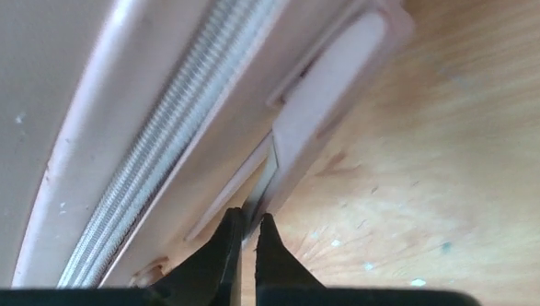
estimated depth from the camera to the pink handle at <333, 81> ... 0.118m
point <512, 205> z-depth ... 0.159m
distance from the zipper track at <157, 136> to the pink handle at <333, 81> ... 0.061m
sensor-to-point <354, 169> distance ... 0.201m
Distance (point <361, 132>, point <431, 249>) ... 0.064m
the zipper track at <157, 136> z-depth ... 0.133m
